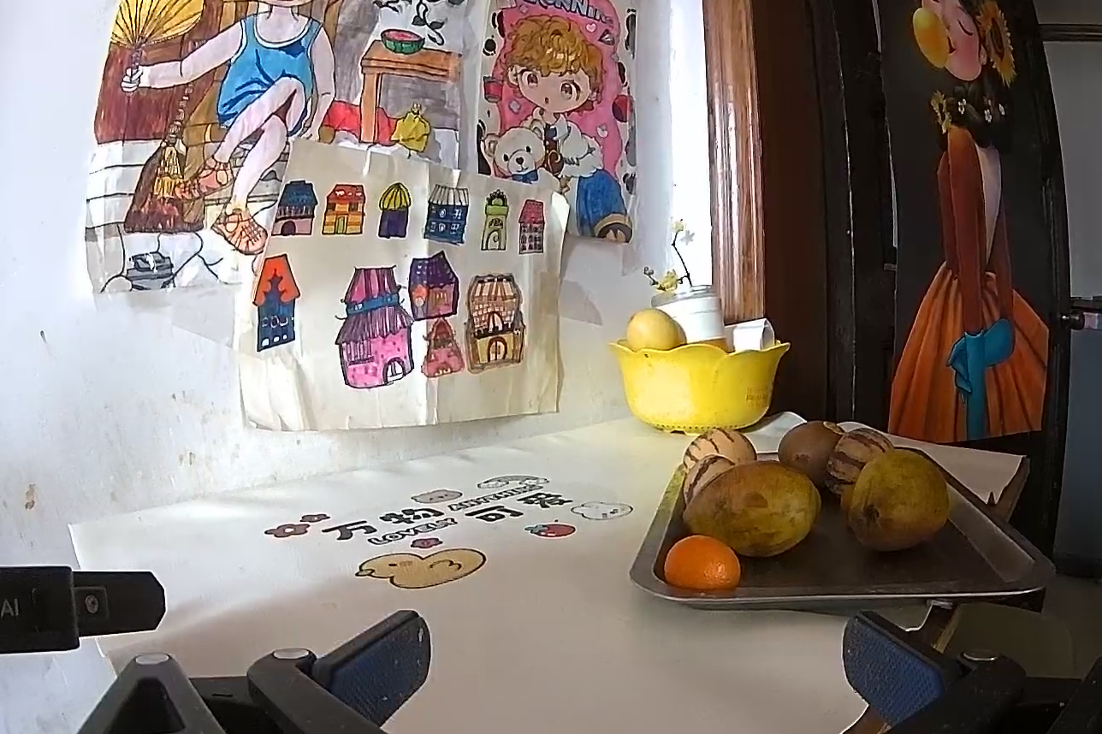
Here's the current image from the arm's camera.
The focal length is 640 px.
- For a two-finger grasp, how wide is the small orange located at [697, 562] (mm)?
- 33 millimetres
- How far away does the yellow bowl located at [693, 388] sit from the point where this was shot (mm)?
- 673 millimetres
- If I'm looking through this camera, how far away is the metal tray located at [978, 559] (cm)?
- 30.4 centimetres
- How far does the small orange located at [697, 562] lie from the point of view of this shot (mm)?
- 273 millimetres
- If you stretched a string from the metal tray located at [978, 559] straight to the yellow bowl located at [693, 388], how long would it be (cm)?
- 41.0 centimetres
